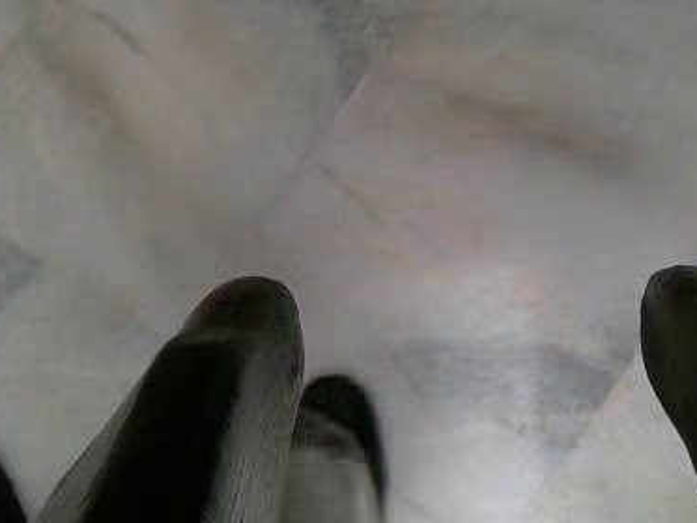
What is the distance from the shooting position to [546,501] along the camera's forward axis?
2.019 feet

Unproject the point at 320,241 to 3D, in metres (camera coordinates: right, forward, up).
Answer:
(-0.023, 0.643, 0.017)

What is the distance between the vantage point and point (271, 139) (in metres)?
0.651

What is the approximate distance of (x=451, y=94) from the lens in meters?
0.641

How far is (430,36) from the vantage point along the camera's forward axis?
644 mm

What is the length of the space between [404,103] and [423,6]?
3.45 inches

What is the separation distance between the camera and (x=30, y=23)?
0.674 metres

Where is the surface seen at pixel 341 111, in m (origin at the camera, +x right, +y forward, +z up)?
(-0.006, 0.648, 0.130)

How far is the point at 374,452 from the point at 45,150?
38.4 cm

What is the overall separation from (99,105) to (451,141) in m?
0.307

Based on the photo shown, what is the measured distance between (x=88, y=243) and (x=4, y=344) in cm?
11.1

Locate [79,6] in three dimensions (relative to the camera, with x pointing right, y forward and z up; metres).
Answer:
(-0.236, 0.671, 0.225)

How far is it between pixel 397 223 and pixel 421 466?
0.204 m

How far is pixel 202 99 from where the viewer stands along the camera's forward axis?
2.158ft

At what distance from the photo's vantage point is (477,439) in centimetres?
62.3

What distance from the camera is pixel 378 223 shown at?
0.640 meters

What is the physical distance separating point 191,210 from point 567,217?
1.051 ft

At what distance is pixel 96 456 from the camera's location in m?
0.067
